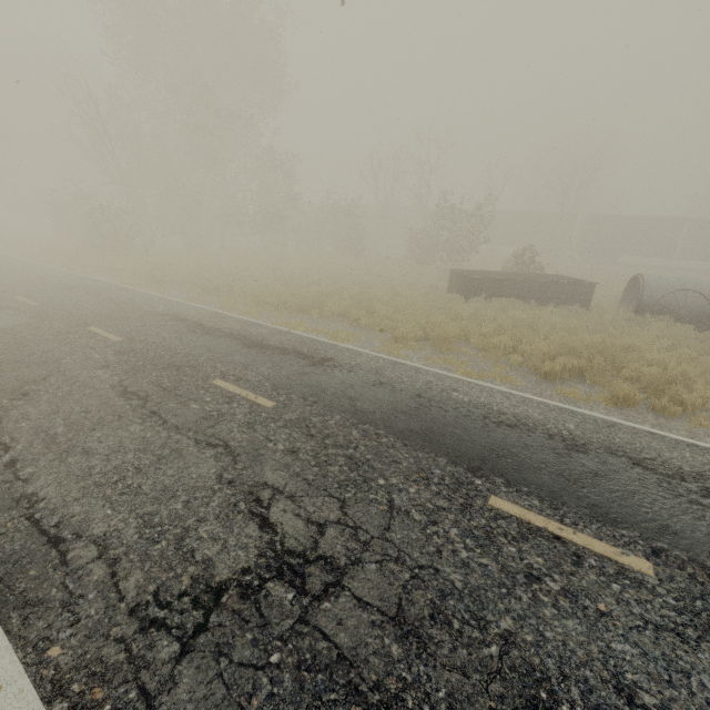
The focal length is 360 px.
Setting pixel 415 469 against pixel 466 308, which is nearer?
pixel 415 469

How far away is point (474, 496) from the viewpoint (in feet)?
13.5

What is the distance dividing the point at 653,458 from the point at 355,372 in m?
5.04

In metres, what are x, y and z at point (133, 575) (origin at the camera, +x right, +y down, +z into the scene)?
(-1.92, 1.91, 3.08)

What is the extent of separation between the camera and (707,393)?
7.48 m

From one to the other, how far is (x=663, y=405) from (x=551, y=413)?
264 cm

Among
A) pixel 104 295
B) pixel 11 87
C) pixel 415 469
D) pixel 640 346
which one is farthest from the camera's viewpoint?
pixel 11 87

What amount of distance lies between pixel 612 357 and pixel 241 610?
9911 mm

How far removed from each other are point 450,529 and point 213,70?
3236 centimetres

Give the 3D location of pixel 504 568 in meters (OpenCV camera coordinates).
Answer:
(1.38, 1.97, 3.28)

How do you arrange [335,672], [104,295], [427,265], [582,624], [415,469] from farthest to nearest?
[427,265] > [104,295] > [415,469] > [582,624] > [335,672]

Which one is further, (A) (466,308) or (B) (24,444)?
(A) (466,308)

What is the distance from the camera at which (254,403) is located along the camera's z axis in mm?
5879

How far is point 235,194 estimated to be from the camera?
106ft

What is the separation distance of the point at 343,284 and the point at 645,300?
1295 centimetres

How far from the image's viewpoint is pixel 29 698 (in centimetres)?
232

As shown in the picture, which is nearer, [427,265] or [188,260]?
[188,260]

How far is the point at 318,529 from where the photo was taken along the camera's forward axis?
358 centimetres

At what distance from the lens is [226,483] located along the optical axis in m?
4.13

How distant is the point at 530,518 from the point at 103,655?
13.0ft

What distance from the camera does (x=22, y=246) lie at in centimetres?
2477
